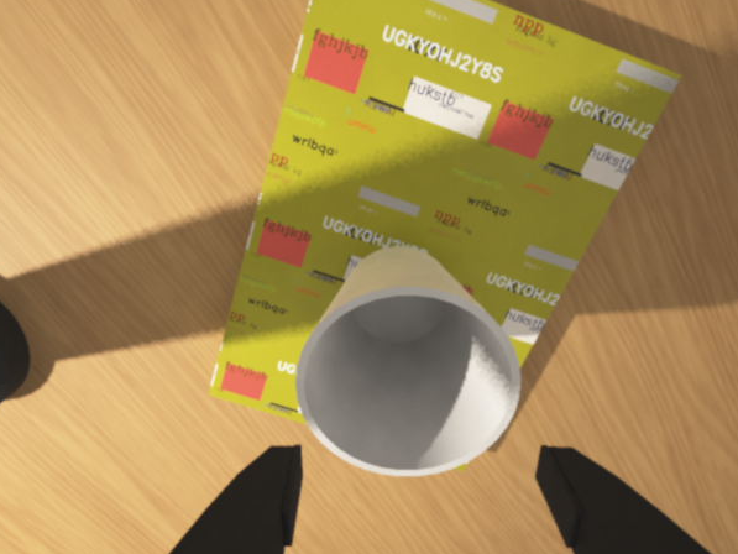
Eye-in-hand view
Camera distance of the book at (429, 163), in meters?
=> It's about 0.205 m away.
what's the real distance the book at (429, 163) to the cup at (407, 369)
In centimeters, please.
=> Straight line: 9.7 cm.
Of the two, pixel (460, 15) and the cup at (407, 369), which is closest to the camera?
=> Pixel (460, 15), by the look of it.
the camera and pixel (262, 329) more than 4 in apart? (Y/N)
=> Y
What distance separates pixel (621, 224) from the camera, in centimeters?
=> Around 22.8 cm.
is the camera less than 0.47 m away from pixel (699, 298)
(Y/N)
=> Y
